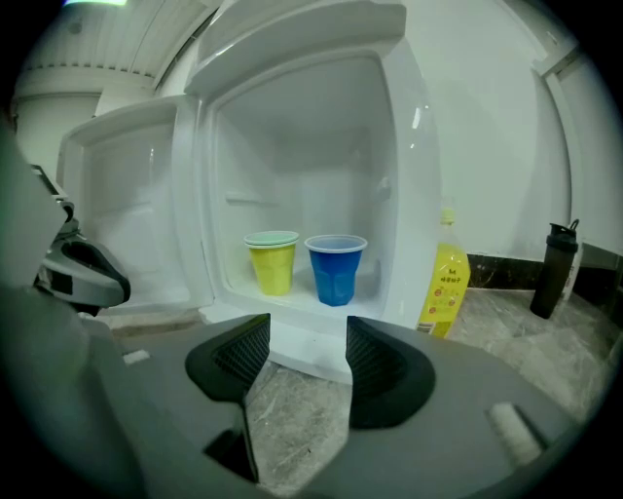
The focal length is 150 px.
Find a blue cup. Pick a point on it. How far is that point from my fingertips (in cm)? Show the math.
Where the fingertips would meet: at (300, 313), depth: about 10.7 cm
Blue cup: at (335, 271), depth: about 15.2 cm
Ahead = object depth - fingertip depth = 15.2 - 10.7 = 4.5 cm
Right of the fingertips: about 3.4 cm
Down from the fingertips: about -2.5 cm
Straight-line distance = sqrt(ahead^2 + right^2 + down^2) = sqrt(4.5^2 + 3.4^2 + (-2.5)^2) = 6.2 cm
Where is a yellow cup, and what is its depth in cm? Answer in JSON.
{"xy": [273, 265], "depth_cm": 18.2}
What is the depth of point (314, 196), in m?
0.291
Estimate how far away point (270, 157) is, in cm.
29.1
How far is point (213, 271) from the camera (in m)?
0.207
